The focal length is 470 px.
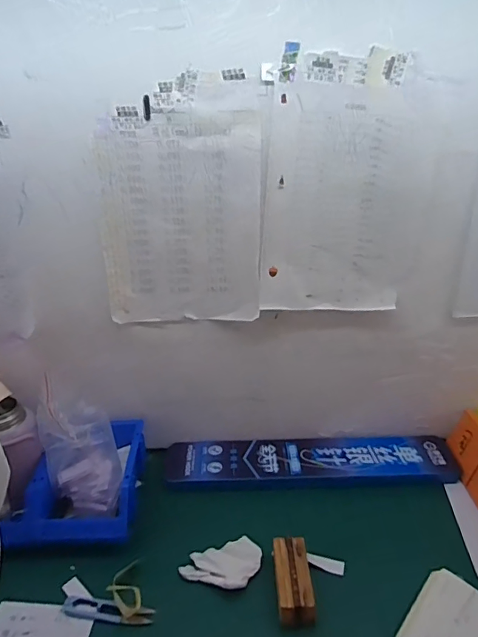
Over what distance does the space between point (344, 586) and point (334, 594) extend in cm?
1.6

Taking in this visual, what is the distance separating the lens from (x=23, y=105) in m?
0.55

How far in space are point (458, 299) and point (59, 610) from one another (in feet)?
2.16

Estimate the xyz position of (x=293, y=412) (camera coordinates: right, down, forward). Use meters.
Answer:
(0.089, 0.153, 0.762)

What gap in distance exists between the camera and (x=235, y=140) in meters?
0.57

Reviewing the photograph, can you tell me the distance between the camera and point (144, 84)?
0.54 metres

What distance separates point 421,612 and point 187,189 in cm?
55.4

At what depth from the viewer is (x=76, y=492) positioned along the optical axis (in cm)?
64.4

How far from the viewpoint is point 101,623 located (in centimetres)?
52.6

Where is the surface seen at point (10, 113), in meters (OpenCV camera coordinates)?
(-0.272, -0.244, 0.558)

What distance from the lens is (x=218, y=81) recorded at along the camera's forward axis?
1.800ft

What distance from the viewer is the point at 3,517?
0.64 m

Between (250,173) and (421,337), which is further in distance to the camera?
(421,337)

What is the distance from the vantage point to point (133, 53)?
1.722 ft

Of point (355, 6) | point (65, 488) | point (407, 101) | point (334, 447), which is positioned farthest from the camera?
point (334, 447)

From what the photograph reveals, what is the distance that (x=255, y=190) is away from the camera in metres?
0.59

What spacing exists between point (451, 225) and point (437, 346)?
0.18 meters

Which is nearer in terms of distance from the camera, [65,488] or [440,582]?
[440,582]

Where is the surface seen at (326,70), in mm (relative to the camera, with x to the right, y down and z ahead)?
(102, -291, 549)

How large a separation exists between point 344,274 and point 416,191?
0.14 meters

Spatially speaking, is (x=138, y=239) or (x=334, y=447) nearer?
(x=138, y=239)

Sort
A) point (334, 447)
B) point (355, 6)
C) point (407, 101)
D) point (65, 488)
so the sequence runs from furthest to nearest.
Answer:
point (334, 447) > point (65, 488) > point (407, 101) > point (355, 6)

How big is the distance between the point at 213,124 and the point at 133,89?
9.9 cm
